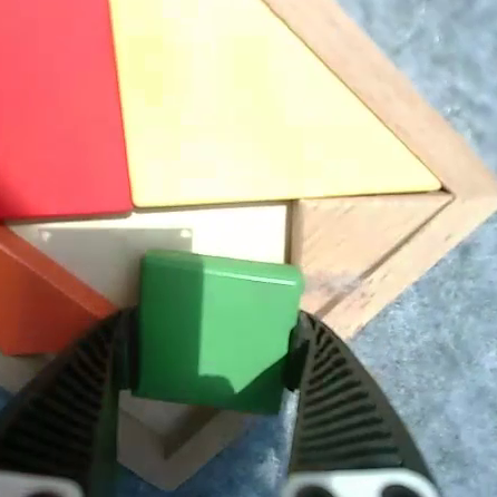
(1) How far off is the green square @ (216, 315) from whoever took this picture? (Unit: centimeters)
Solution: I'd estimate 11.1 cm.
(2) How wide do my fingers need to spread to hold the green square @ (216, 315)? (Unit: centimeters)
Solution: It measures about 3.3 cm.
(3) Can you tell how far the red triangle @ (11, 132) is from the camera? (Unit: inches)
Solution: The red triangle @ (11, 132) sits about 4.2 in away.
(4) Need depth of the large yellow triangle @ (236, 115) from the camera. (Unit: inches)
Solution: 4.1 in or so.
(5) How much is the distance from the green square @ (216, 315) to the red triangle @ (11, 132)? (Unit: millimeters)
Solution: The distance is about 59 mm.
